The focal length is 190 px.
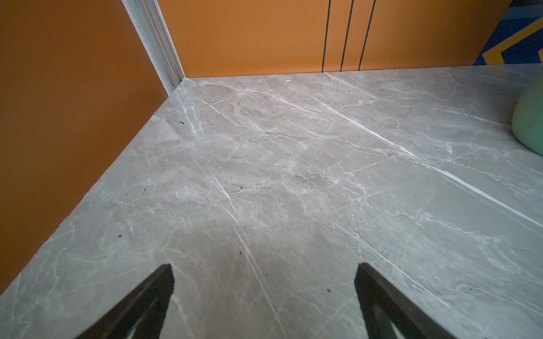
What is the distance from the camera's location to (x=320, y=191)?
8.00 inches

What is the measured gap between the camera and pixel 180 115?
33.2 centimetres

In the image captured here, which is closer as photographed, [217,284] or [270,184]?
[217,284]

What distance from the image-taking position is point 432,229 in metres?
0.166

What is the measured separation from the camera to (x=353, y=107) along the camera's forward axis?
0.959ft

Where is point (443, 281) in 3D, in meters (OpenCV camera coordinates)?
(0.134, 0.081, 0.142)

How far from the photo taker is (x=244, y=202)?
0.672 ft

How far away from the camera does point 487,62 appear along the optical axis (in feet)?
1.154

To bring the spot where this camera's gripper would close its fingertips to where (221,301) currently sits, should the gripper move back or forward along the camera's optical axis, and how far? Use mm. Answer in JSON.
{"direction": "forward", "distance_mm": 56}

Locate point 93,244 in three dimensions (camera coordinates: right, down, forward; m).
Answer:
(-0.175, 0.075, 0.194)

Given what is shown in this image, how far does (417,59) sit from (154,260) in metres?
0.524

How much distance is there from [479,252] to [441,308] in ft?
0.193

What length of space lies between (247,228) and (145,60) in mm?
392

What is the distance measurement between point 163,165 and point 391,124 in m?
0.313

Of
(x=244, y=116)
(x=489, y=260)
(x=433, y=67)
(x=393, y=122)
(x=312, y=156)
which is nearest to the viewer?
(x=489, y=260)

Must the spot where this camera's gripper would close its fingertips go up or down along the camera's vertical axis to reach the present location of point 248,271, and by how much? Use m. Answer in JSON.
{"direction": "down", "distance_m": 0.033}

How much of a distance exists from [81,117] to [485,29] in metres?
0.659

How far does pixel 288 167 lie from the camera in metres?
0.230

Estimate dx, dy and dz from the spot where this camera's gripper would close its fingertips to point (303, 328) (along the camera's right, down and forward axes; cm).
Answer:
(2.8, 5.6, 4.0)

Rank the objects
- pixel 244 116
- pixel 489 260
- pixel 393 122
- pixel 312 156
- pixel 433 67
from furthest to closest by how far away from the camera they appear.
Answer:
pixel 433 67
pixel 244 116
pixel 393 122
pixel 312 156
pixel 489 260

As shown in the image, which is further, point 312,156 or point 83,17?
point 83,17

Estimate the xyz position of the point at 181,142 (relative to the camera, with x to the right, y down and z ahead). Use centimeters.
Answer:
(-12.5, -3.3, 28.4)

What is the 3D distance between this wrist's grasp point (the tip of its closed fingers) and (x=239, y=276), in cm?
7.8

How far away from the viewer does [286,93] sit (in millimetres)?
341

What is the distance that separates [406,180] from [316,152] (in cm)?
9.8

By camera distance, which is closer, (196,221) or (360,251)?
(360,251)

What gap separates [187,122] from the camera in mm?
316
